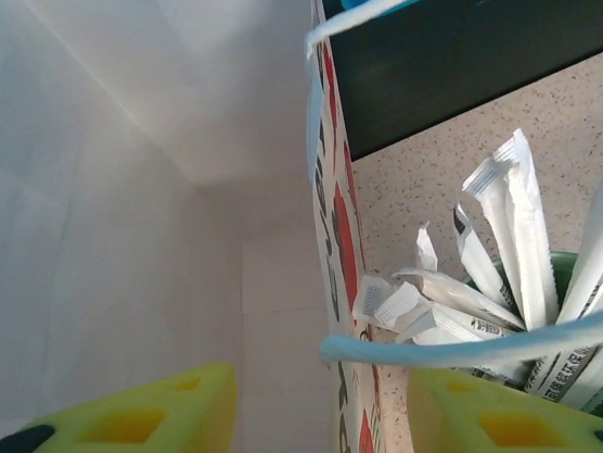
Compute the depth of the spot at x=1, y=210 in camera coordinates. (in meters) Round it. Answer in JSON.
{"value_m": 0.14}
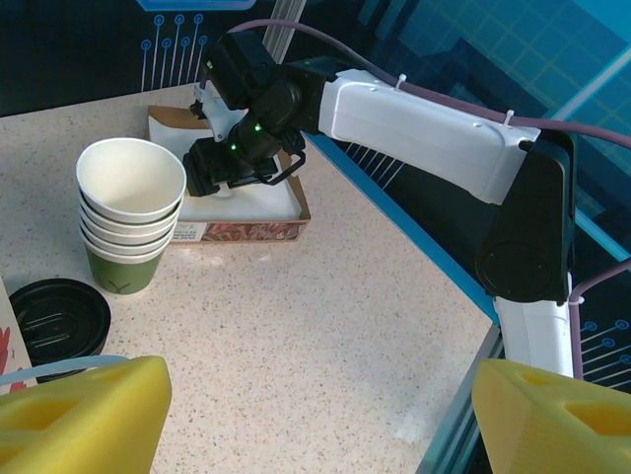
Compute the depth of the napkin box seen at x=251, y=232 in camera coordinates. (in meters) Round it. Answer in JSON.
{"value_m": 0.54}
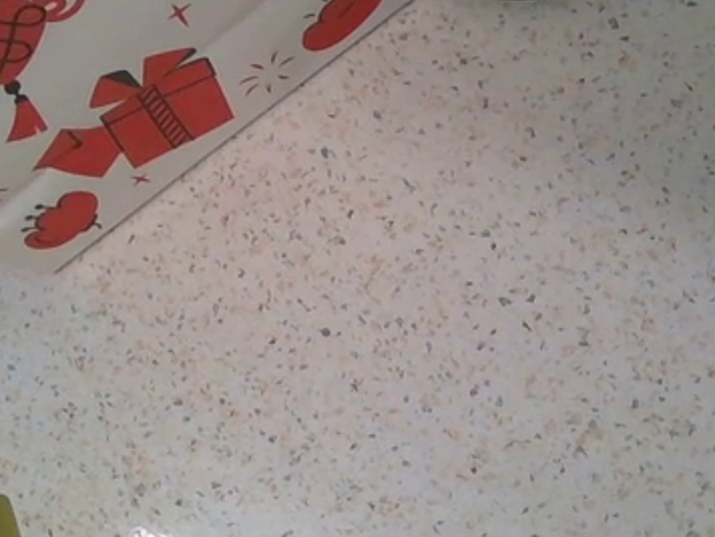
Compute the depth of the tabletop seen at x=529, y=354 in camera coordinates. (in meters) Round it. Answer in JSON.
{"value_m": 0.28}
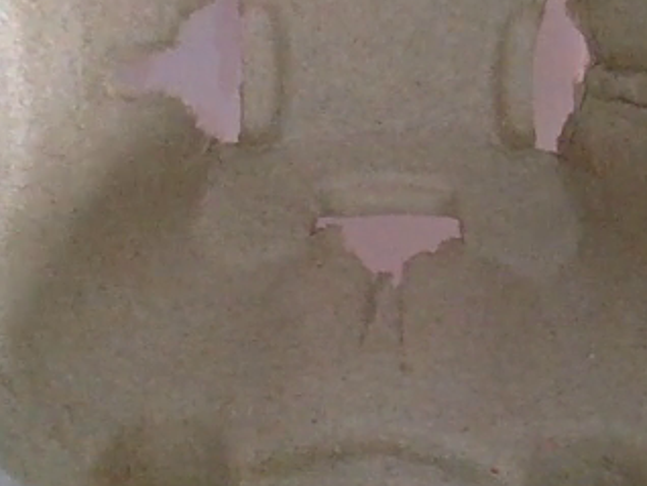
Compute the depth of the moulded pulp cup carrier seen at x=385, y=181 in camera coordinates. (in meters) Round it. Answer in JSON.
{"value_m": 0.11}
